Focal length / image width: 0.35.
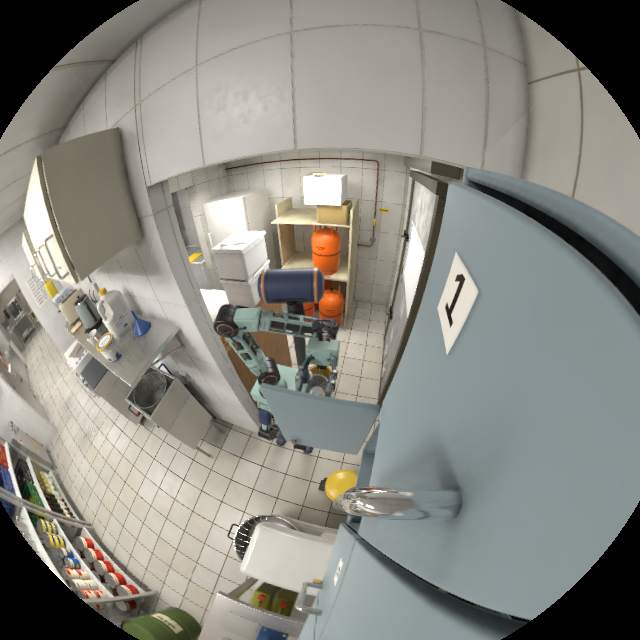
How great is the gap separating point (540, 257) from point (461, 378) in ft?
0.196

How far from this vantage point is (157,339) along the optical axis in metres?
0.852

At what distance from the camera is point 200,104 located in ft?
0.948

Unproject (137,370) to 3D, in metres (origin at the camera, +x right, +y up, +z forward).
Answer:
(-0.789, -0.218, 0.713)

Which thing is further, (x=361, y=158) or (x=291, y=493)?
(x=361, y=158)

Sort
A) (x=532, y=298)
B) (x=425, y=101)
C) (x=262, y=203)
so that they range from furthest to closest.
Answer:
1. (x=262, y=203)
2. (x=425, y=101)
3. (x=532, y=298)

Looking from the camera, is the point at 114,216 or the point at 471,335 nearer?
the point at 471,335

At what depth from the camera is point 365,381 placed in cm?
223.2

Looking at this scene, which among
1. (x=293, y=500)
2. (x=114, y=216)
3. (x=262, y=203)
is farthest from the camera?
(x=262, y=203)

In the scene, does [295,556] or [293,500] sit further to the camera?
[293,500]

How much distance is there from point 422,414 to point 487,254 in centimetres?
9.8

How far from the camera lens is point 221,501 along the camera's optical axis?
129.2 cm

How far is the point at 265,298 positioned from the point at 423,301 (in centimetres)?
57.3

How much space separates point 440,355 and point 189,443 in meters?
1.842

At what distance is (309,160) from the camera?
209.8 cm

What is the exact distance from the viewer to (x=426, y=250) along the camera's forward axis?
95.2cm

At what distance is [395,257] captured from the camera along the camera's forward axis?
2654mm

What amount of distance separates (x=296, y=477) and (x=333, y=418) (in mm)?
1644

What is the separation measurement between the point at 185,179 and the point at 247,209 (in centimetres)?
83.8

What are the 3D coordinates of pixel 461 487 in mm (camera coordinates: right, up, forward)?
(49, -58, 50)

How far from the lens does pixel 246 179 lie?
2398mm

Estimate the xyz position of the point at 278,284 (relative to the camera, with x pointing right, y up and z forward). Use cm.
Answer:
(-12.6, 10.8, 65.8)

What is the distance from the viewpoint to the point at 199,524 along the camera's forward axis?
3.568 feet
